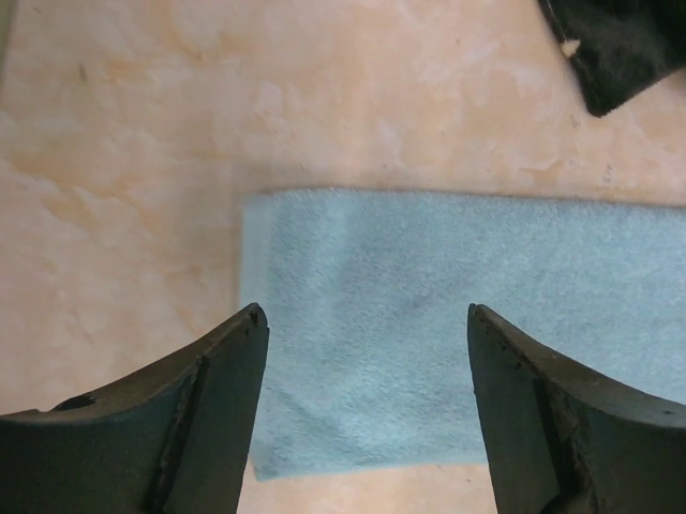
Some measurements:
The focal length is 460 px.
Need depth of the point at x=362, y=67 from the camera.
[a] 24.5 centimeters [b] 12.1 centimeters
a
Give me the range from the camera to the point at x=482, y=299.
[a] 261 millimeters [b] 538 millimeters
a
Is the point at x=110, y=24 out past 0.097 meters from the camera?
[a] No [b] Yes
b
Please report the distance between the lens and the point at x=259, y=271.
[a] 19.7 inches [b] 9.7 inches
b
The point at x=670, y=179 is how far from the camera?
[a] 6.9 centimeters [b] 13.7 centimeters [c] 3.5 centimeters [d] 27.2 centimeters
d
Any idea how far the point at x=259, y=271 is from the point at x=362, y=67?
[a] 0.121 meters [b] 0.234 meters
a
